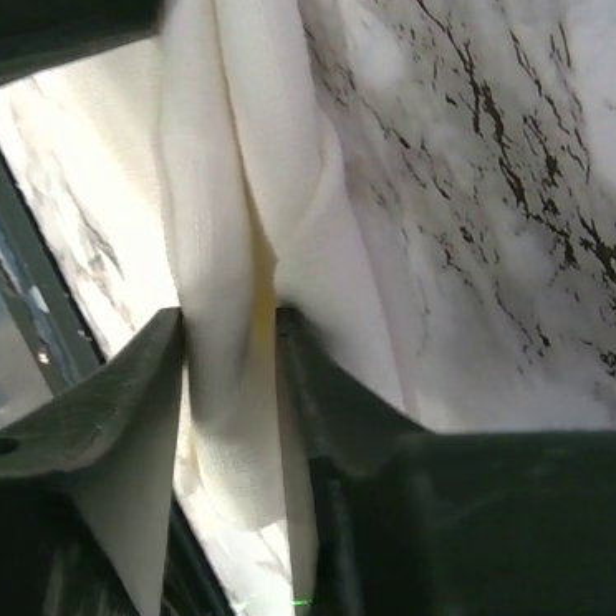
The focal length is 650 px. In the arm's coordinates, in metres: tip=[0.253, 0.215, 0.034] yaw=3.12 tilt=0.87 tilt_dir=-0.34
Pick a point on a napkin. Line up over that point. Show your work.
Napkin: pixel (217, 134)
Where the gripper would land: (228, 324)
Offset right in the image ≈ -0.006 m
Offset up in the image ≈ 0.045 m
Image right, in the arm's axes = (cos(yaw), sin(yaw)) = (cos(3.12), sin(3.12)) = (-1.000, 0.022)
Image up, in the arm's axes = (-sin(yaw), cos(yaw)) = (-0.022, -1.000)
Move = offset right * image right + offset up * image up = -0.006 * (-1.000, 0.022) + 0.045 * (-0.022, -1.000) = (0.005, -0.045) m
New position = tip + move = (0.253, 0.215) + (0.005, -0.045) = (0.258, 0.170) m
Distance to move = sqrt(0.005^2 + (-0.045)^2) = 0.045 m
Lined up before moving (within 0.02 m)? 0.045 >= 0.02, so no
